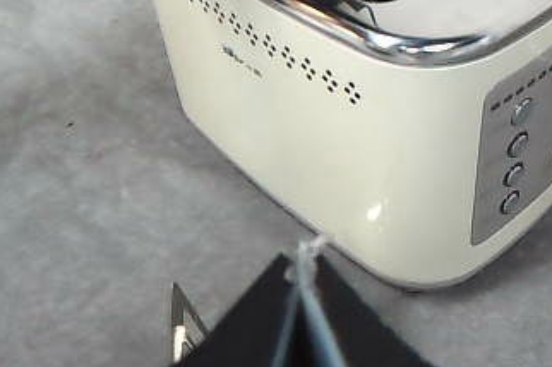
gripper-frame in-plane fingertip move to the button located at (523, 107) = 9.6 cm right, then 4.7 cm down
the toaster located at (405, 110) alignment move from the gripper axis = 4.0 cm right, then 4.0 cm down
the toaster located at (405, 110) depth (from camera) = 32.1 cm
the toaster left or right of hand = right
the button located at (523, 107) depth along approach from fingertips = 20.8 cm
